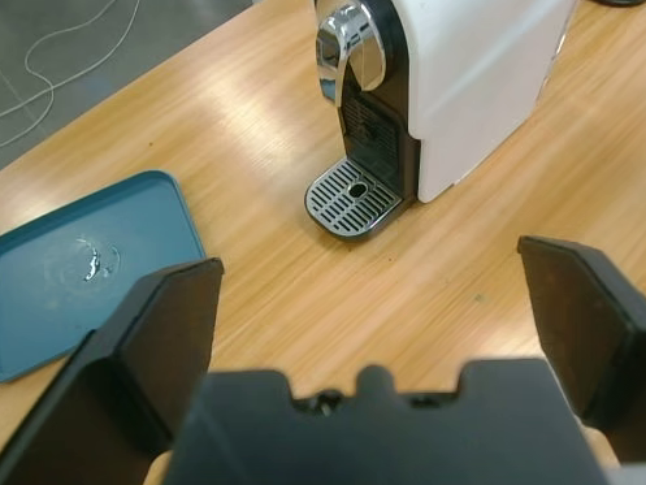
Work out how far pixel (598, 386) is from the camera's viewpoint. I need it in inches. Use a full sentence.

From the lens, pixel (598, 386) is about 2.8 in away.

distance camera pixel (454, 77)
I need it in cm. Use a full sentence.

Along the camera's viewing axis, pixel (454, 77) is 28.1 cm out.

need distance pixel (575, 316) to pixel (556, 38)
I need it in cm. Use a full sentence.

distance from pixel (575, 316) to pixel (556, 38) is roughly 37.2 cm

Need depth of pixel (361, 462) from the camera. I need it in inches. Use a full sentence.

Along the camera's viewing axis, pixel (361, 462) is 1.7 in out.

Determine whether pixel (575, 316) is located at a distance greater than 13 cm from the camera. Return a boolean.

false

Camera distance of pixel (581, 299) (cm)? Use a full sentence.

The distance from the camera to pixel (581, 299) is 8.0 cm.

